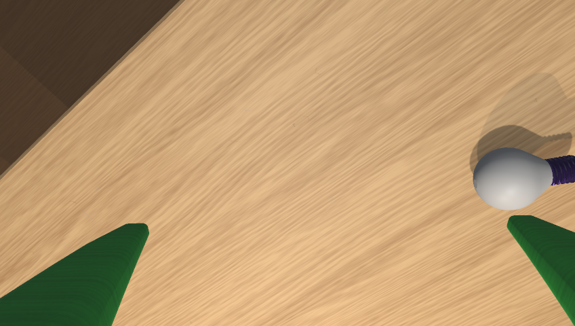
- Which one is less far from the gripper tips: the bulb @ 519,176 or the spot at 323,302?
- the bulb @ 519,176
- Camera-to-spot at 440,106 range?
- ~25.4 cm
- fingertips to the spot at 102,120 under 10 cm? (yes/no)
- no
